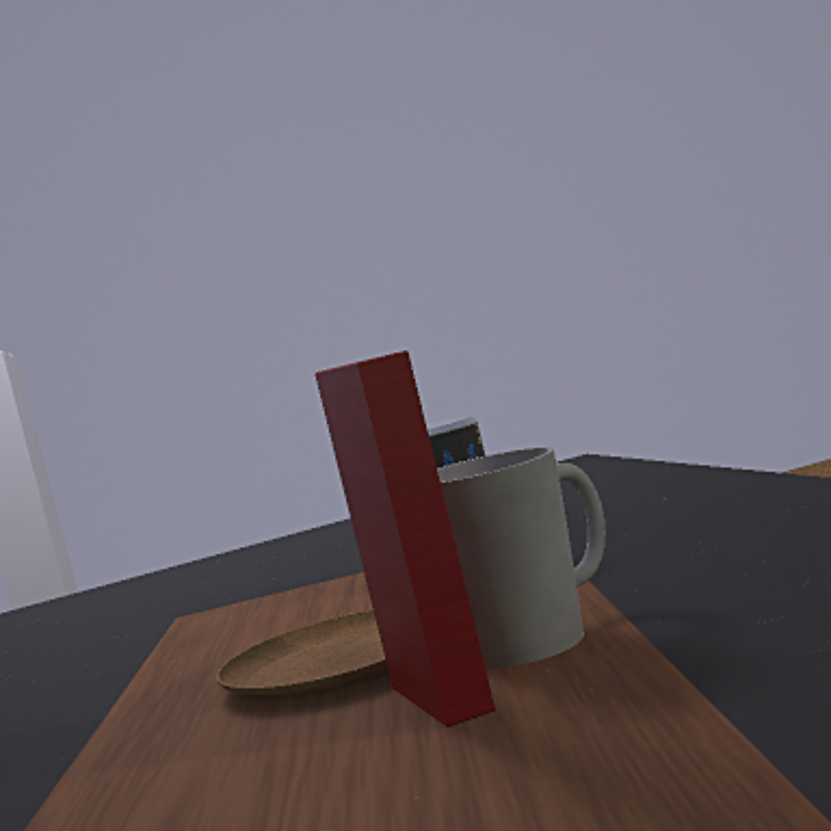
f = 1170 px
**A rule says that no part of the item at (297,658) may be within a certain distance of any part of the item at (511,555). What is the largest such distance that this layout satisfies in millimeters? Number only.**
11

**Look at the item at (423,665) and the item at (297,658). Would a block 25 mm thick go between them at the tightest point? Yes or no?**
no

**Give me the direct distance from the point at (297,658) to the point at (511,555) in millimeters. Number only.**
183

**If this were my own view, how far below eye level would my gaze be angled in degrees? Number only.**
3

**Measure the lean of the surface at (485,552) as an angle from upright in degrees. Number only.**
4

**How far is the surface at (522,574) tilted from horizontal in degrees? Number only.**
86

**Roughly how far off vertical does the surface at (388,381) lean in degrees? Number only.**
0

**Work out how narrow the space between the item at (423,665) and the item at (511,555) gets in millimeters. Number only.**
11

